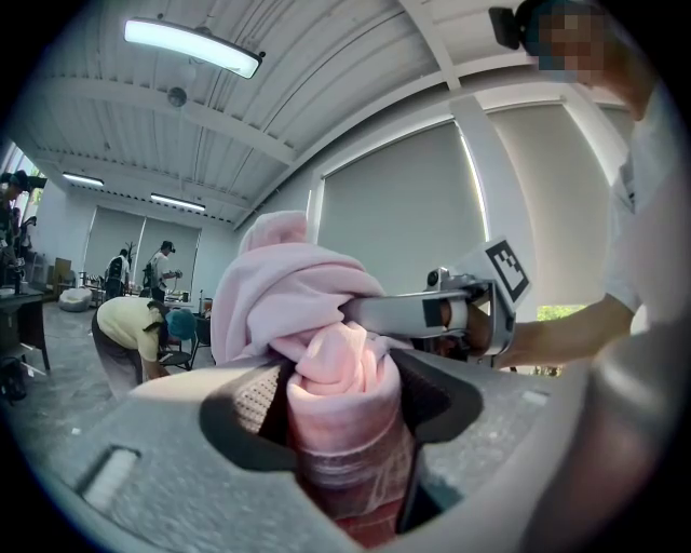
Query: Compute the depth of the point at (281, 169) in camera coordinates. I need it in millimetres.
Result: Roughly 2152 millimetres
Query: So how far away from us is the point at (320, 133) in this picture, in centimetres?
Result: Roughly 147.1 centimetres
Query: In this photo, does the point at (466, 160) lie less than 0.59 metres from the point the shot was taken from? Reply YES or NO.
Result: NO
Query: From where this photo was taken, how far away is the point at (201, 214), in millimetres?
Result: Roughly 3546 millimetres
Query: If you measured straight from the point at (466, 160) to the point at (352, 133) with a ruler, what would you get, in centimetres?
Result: Roughly 116.3 centimetres
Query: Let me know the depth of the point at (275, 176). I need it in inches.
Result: Roughly 88.2 inches
